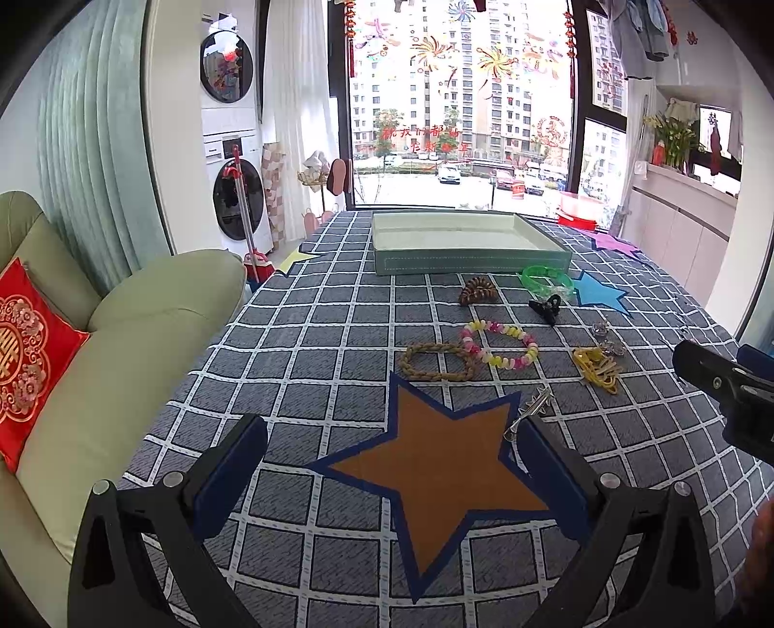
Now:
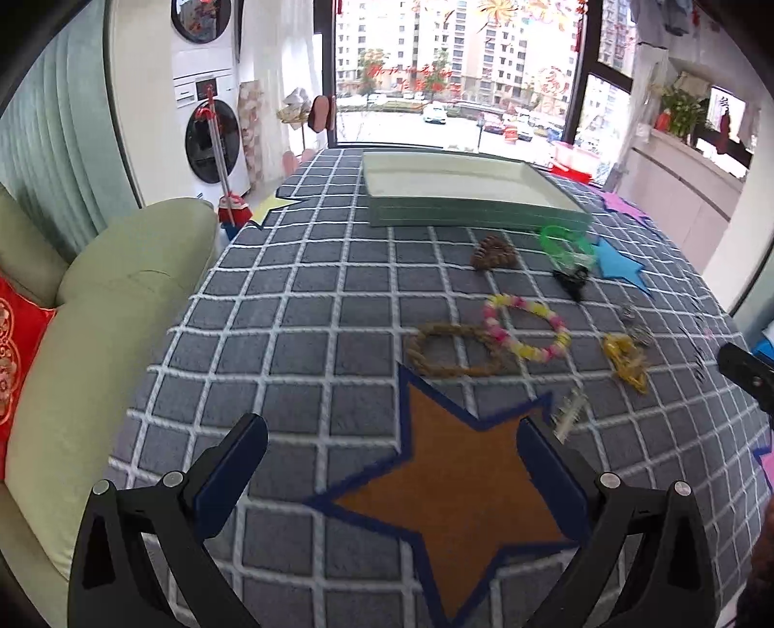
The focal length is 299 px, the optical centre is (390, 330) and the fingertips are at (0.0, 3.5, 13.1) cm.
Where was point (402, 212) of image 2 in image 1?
[402, 263]
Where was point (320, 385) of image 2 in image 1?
[329, 385]
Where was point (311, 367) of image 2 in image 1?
[322, 373]
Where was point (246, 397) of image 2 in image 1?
[271, 393]
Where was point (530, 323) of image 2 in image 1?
[504, 342]
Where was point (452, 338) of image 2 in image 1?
[436, 355]
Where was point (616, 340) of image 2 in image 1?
[585, 352]
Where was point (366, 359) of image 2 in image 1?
[366, 368]
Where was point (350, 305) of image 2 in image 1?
[356, 332]
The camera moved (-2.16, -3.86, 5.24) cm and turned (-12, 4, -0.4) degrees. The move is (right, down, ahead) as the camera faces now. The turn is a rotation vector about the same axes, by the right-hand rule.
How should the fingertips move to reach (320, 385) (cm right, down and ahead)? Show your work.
Match in image 1: (329, 385)
Lens distortion: small
With the camera's turn undone = (329, 385) rotated by (12, -4, 0.4) degrees = (308, 322)
Disparity in y = 322 - 385 = -63 px
Pixels from centre = 322 - 330 = -8 px
Depth = (focal length * move down - pixels from centre * move ahead) / disparity = (299 * (-3.86) - (-8) * 5.24) / (-63) = (-1154.14 - (-41.92)) / (-63) = -1112.22 / (-63) = 17.7 cm
Right of the camera = (x - centre x) * depth / focal length = (320 - 390) * 17.7 / 299 = -4.1 cm
Down from the camera = (y - centre y) * depth / focal length = (385 - 330) * 17.7 / 299 = 3.3 cm
From the fingertips = (right, down, depth) - fingertips = (-4.1, 3.3, 17.7) - (0.0, 3.5, 13.1) = (-4.1, -0.2, 4.6) cm
Between the fingers? no
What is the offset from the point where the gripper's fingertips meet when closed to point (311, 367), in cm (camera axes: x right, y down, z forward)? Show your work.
Match in image 1: (322, 373)
Lens distortion: small
With the camera's turn undone = (322, 373) rotated by (12, -4, 0.4) degrees = (300, 310)
Disparity in y = 310 - 367 = -57 px
Pixels from centre = 310 - 330 = -20 px
Depth = (focal length * move down - pixels from centre * move ahead) / disparity = (299 * (-3.86) - (-20) * 5.24) / (-57) = (-1154.14 - (-104.8)) / (-57) = -1049.34 / (-57) = 18.4 cm
Right of the camera ≈ -5.1 cm
Down from the camera ≈ 2.3 cm
From the fingertips = (right, down, depth) - fingertips = (-5.1, 2.3, 18.4) - (0.0, 3.5, 13.1) = (-5.1, -1.2, 5.3) cm
Between the fingers? no
